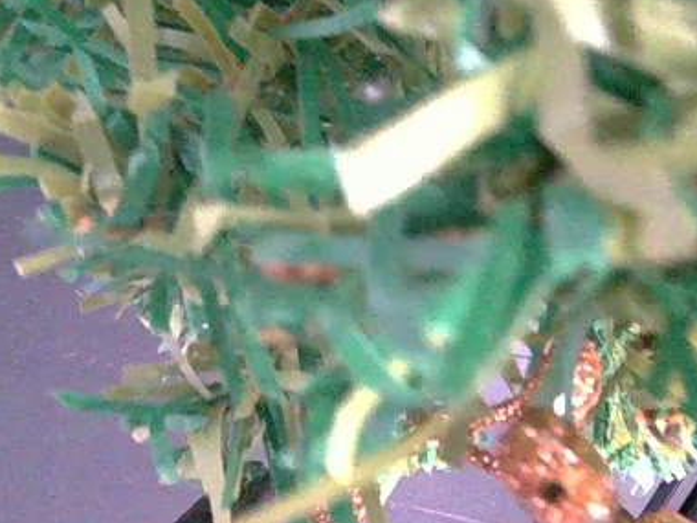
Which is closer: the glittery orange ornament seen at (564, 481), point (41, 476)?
glittery orange ornament seen at (564, 481)

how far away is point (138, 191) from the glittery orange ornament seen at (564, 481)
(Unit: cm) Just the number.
4.7

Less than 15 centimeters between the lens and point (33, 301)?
no

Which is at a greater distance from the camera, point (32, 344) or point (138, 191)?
point (32, 344)

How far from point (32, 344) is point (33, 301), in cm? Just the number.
1.6

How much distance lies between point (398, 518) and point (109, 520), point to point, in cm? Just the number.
11.7

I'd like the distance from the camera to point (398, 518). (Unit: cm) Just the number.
30.8

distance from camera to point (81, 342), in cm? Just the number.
27.2

